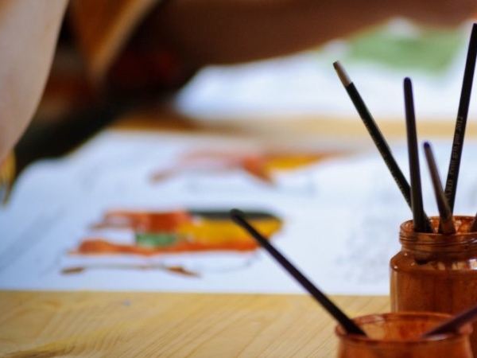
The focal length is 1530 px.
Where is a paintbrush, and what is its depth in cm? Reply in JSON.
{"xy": [462, 116], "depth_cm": 86.3}
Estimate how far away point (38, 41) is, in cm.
108.2
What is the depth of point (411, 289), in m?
0.878
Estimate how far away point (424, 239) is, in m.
0.869
